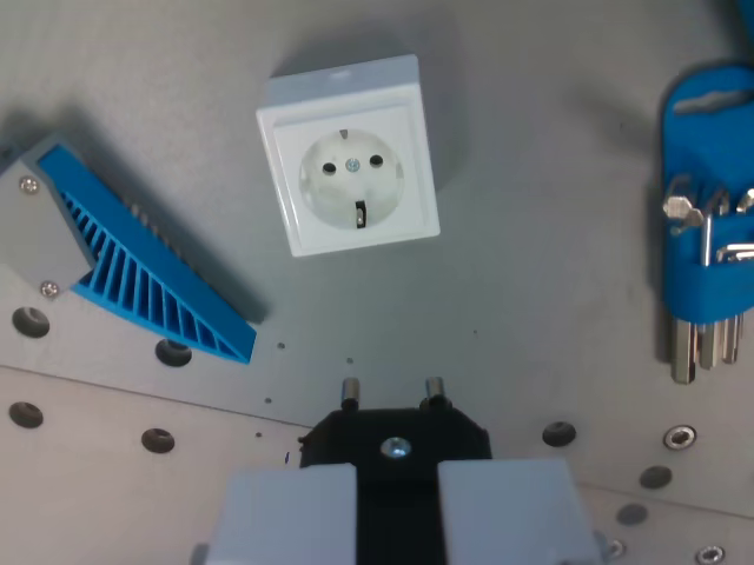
1. would the white socket at (344, 130) be more than 10cm across
(yes/no)
no
